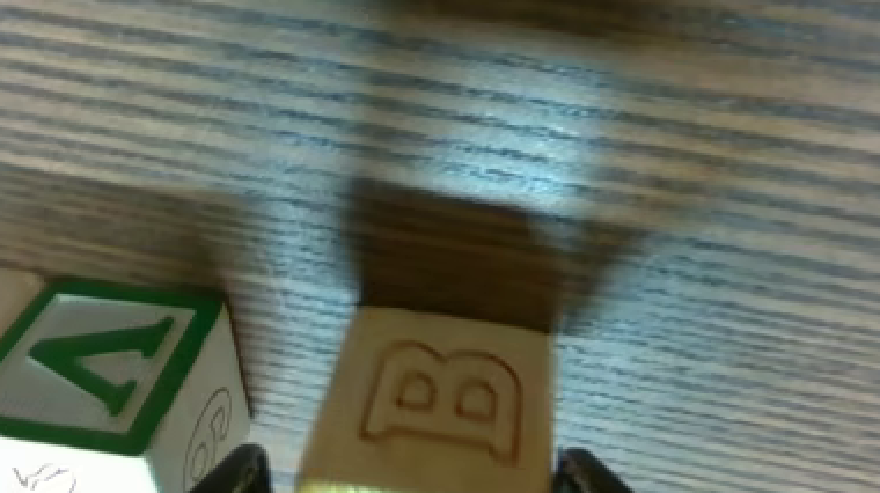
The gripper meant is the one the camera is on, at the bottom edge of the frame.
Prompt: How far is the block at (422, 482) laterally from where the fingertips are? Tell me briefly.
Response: Probably 2mm right.

